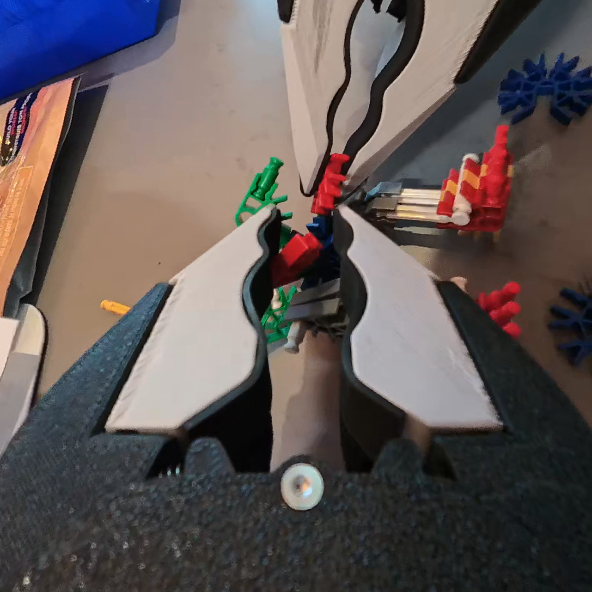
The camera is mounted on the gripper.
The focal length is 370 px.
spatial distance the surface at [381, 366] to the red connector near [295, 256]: 6 cm
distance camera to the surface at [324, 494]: 5 cm
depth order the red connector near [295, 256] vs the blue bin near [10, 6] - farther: the blue bin
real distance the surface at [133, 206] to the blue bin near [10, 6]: 18 cm
